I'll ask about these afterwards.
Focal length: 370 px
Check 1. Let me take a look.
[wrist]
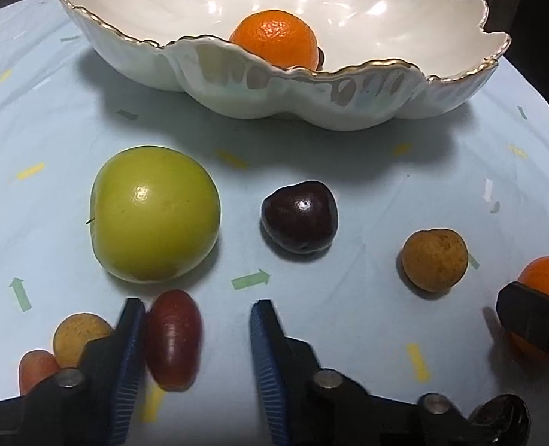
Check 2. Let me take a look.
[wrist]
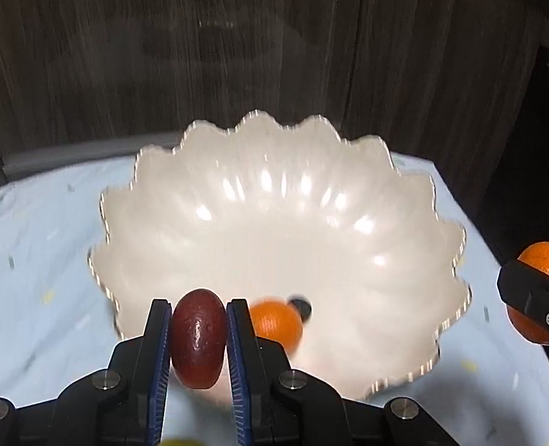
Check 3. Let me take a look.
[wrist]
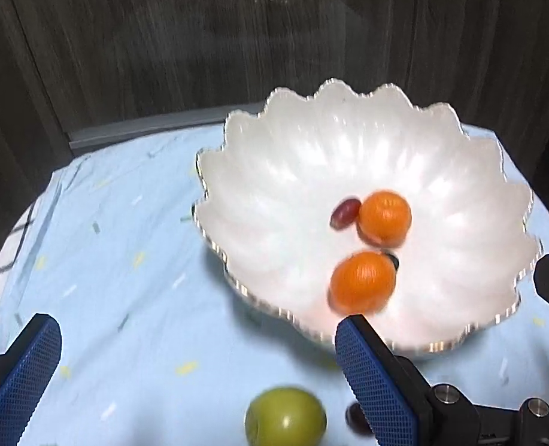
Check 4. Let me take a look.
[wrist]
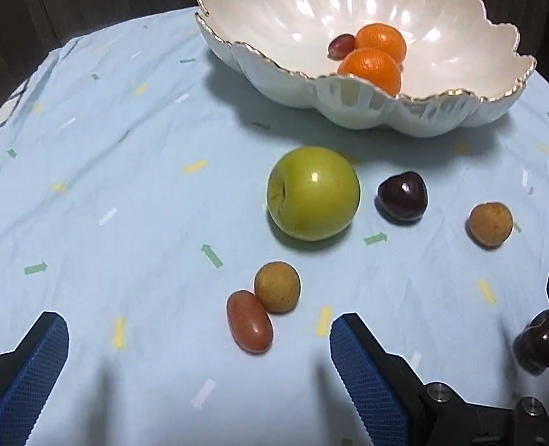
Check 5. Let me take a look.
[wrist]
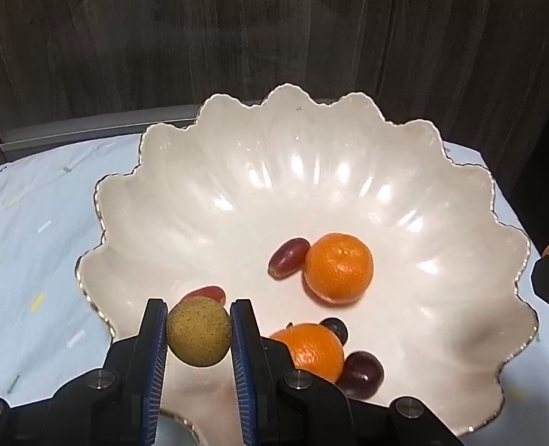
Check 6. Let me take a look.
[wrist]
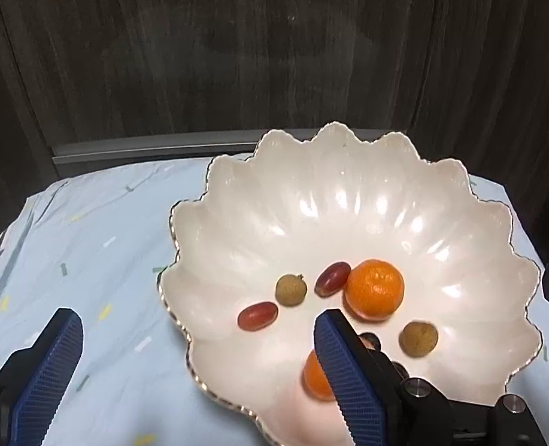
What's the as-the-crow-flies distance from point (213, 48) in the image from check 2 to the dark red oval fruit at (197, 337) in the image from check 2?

458 millimeters.

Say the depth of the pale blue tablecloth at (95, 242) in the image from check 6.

312 millimeters.

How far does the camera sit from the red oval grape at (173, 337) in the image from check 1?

105 millimeters.

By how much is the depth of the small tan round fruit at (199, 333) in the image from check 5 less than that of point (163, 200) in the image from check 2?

211 millimeters.

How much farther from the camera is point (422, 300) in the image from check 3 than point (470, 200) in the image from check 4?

52 millimeters.

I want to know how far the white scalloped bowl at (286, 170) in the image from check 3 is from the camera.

358 millimeters.

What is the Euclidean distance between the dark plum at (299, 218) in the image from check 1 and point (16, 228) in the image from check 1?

120 millimeters.

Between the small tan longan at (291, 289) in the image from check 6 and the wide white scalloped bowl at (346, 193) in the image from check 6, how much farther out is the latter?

75 millimeters.

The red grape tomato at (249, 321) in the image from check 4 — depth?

157 millimeters.

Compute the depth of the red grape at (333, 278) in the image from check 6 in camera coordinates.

281 millimeters.

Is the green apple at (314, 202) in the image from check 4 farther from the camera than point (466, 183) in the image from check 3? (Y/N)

N.

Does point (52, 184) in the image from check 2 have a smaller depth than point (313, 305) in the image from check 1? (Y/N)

N.

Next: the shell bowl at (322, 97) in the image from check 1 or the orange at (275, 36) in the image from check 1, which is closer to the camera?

The shell bowl.

